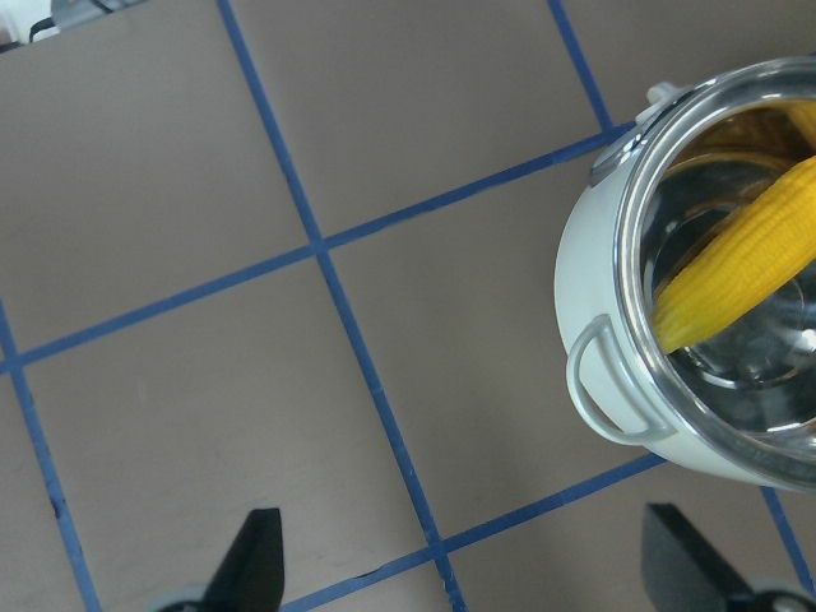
### please estimate depth for the corn at <766, 245>
Give it in centimeters. A rough figure will do. Reply in plain English.
The camera is 35 centimetres from the corn at <766, 245>.

### State the lateral offset of the corn at <766, 245> with respect to the gripper tips. Give it in centimeters. A rough figure will do. Reply in plain English.
Best guess: 20 centimetres right.

### How big a vertical shift, in the end effector's frame, aims the gripper at the corn at <766, 245>? Give it in centimeters. A rough figure will do. Reply in plain English.
The corn at <766, 245> is 7 centimetres up.

